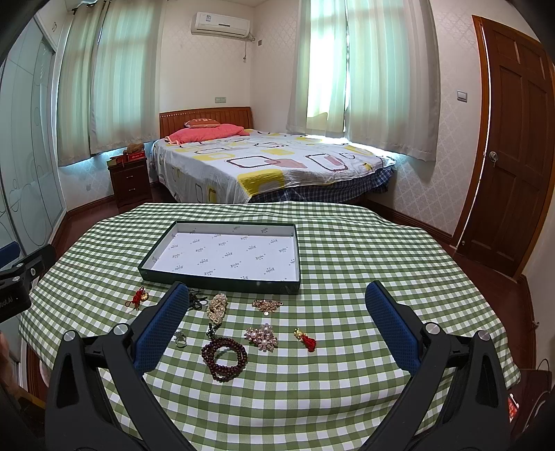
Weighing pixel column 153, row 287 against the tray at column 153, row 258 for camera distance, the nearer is pixel column 153, row 287.
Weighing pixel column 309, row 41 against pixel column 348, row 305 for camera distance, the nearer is pixel column 348, row 305.
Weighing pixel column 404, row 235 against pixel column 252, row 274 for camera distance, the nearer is pixel column 252, row 274.
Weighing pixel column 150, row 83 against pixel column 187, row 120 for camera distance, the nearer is pixel column 150, row 83.
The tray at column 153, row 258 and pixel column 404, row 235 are 69.6 cm apart.
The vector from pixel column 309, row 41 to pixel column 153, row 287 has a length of 251.3 cm.
